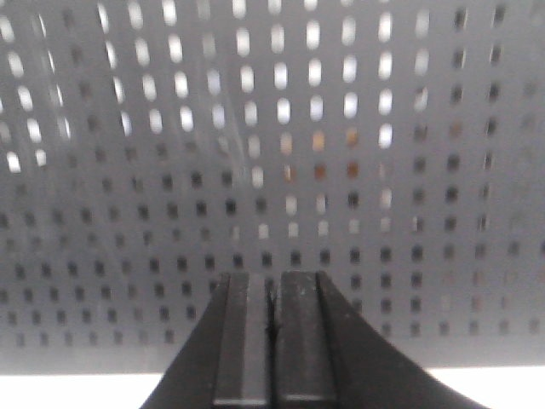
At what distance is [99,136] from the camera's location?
0.701 feet

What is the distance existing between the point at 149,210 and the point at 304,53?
0.370 ft

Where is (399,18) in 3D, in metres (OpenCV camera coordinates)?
(0.056, -0.076, 0.187)

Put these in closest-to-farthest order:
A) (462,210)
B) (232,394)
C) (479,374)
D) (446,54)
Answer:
(232,394), (446,54), (462,210), (479,374)

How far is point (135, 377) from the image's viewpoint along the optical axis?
26.1 cm

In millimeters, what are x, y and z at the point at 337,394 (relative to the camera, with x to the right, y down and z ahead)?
(11, 33, 69)

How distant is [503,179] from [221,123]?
140 millimetres

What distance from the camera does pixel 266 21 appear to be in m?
0.19

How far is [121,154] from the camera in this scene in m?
0.22

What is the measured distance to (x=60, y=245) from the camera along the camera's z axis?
236 mm

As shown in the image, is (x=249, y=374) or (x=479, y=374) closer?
(x=249, y=374)

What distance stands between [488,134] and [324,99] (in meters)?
0.08

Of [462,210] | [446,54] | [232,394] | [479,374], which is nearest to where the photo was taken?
[232,394]

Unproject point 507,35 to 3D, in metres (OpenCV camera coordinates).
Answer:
(0.104, -0.069, 0.187)

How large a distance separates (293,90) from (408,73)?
0.174 feet

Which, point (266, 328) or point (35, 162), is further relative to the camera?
point (35, 162)

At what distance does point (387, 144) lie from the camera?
0.20 m

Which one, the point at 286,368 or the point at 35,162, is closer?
the point at 286,368

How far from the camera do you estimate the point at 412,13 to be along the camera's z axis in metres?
0.19

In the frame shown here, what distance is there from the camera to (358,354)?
0.238 ft

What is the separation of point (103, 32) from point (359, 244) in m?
0.16

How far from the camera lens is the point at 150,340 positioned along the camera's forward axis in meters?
0.25

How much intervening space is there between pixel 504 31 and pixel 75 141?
0.21 m
